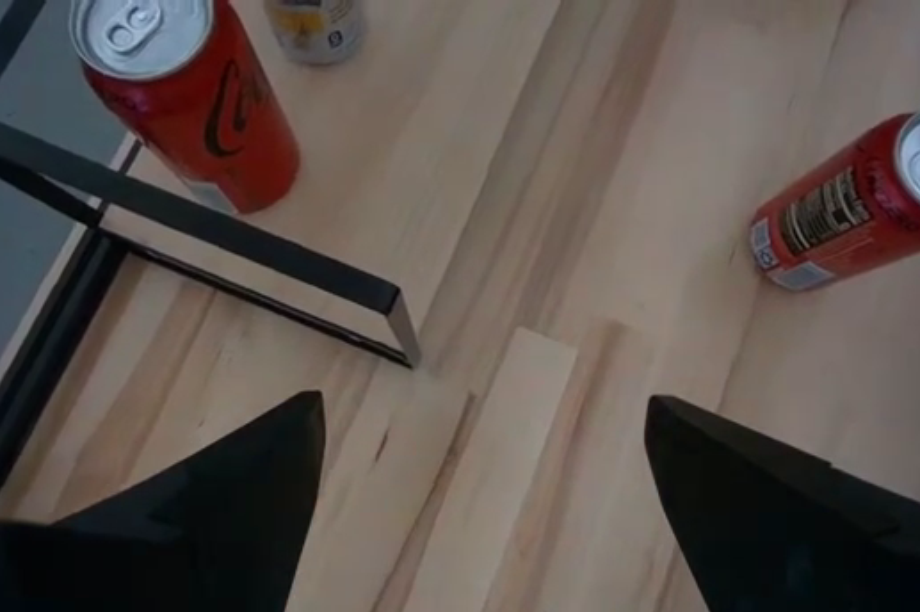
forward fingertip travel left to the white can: 10.5 inches
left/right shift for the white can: Left 3.5 inches
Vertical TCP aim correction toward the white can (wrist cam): Up
